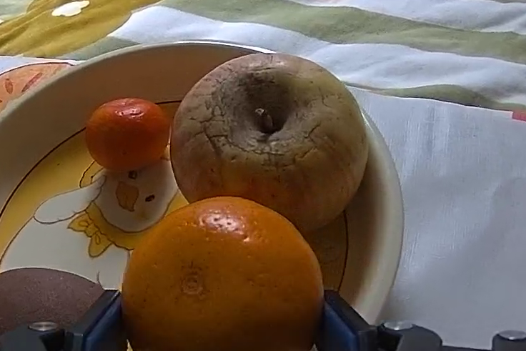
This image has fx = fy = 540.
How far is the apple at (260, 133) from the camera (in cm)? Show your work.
Physical span: about 6.9 cm
Edges: (177, 112), (366, 161)
Apparent span = sqrt((366 - 177)^2 + (161 - 112)^2) = 195 px
Depth = focal length * physical span / apparent span = 540 * 6.9 / 195 = 19.1 cm
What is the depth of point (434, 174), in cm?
22.9
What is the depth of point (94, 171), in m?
0.26
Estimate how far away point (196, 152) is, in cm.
17.9
